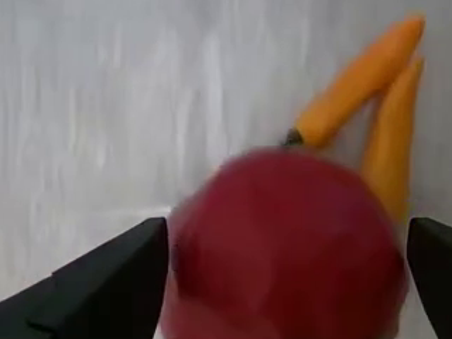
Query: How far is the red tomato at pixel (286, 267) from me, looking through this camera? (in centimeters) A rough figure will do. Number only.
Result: 10
